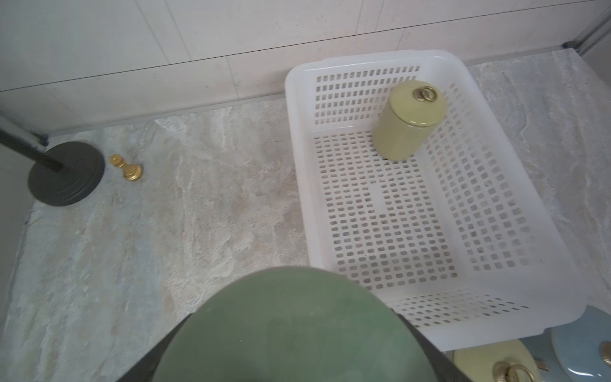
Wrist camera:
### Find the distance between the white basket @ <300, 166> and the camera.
about 0.25 m

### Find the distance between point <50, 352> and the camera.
about 0.27 m

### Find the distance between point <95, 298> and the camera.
about 0.30 m

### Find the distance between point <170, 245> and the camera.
about 0.32 m

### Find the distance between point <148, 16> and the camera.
about 0.30 m

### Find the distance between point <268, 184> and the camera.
about 0.35 m

